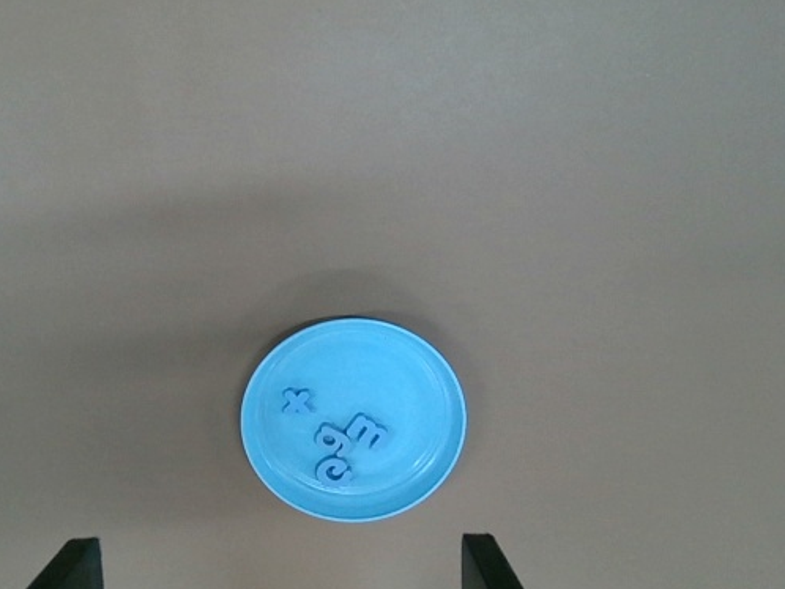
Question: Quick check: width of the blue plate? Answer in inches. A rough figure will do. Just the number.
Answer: 8

